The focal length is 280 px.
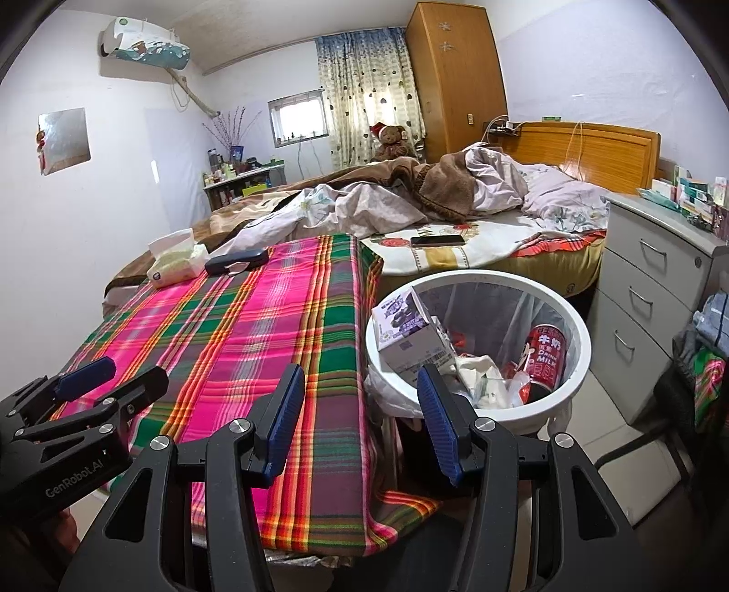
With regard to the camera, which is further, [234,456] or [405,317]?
[405,317]

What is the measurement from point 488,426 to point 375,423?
17.6 cm

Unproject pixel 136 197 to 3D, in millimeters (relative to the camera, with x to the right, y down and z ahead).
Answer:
(-1497, -721, 1376)

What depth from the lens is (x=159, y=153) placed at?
1.542 m

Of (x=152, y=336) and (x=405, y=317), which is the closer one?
(x=405, y=317)

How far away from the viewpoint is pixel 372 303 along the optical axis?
1.644 ft

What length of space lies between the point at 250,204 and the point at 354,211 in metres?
0.952

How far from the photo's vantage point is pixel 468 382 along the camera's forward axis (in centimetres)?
24.5

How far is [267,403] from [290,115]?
299.4 centimetres

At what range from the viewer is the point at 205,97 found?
1965mm

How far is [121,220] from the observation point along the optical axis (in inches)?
49.32

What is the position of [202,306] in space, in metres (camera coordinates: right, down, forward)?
(-0.253, 0.005, 0.415)

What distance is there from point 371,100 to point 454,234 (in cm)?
216.1

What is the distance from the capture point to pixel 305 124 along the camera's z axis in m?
2.358

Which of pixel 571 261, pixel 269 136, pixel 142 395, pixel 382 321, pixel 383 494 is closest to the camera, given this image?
pixel 142 395

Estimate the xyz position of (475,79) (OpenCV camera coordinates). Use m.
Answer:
(0.858, -1.627, 1.424)

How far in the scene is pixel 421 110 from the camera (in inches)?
82.61

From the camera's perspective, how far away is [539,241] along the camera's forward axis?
680 mm

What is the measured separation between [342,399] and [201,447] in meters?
0.166

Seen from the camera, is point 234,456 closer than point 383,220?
Yes

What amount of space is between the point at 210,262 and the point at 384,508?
533 mm

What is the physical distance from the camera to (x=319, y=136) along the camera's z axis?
94.13 inches

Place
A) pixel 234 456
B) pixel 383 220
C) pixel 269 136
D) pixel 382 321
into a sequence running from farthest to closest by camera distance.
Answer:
pixel 269 136 > pixel 383 220 > pixel 382 321 > pixel 234 456
